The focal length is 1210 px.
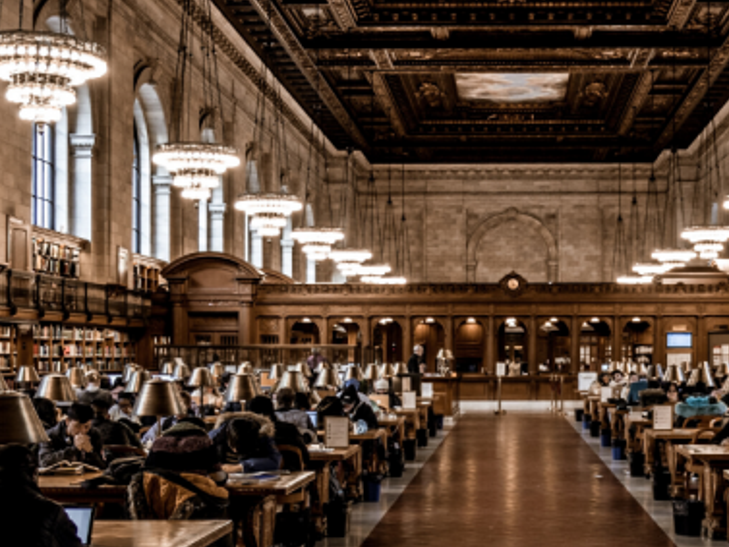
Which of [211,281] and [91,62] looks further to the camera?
[211,281]

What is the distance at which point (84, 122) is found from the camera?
23559 millimetres

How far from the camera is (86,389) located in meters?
12.7

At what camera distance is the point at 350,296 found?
31.2m

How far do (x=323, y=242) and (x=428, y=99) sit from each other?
30.2 ft

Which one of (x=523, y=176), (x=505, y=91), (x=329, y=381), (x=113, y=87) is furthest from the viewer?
(x=523, y=176)

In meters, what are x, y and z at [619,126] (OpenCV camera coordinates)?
(7.88, -4.55, 36.82)

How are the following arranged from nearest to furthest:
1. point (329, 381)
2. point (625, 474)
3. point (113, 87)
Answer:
point (625, 474) < point (329, 381) < point (113, 87)

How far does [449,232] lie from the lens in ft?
147

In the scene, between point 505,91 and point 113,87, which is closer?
point 113,87

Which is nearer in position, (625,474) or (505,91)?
(625,474)

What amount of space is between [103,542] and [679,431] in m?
7.93

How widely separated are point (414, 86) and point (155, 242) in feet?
27.3

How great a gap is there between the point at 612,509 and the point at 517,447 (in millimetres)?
6838

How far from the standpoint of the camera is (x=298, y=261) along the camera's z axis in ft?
146

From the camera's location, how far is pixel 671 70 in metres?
29.4

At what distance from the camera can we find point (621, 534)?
382 inches

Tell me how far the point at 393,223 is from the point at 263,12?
71.2 feet

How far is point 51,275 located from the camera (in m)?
20.7

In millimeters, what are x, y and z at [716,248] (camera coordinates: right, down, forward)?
(8326, -600, 27972)

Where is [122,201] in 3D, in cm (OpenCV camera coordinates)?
(-479, -143, 2496)

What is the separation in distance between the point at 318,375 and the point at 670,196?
3033 centimetres

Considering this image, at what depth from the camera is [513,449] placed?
1769 centimetres
